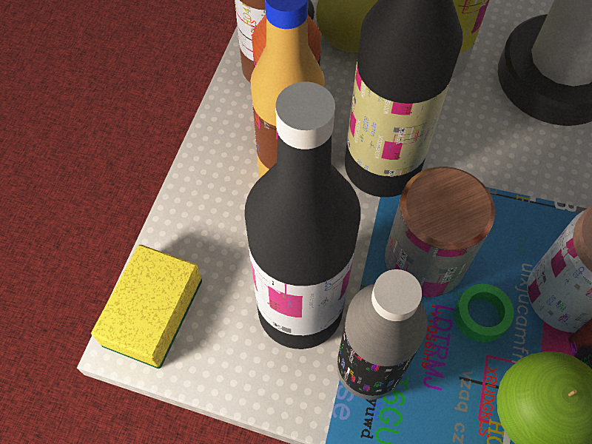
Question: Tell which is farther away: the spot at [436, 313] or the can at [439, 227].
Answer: The spot at [436, 313], I'd say.

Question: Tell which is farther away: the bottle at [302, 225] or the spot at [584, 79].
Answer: The spot at [584, 79], I'd say.

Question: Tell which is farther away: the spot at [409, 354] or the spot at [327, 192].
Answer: The spot at [409, 354], I'd say.

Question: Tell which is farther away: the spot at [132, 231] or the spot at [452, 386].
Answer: The spot at [132, 231], I'd say.

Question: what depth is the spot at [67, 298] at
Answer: Close to 147.7 cm.

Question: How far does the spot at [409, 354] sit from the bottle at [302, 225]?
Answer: Somewhere around 12.9 cm.

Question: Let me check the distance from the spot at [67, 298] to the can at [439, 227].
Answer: It comes to 113.7 cm.

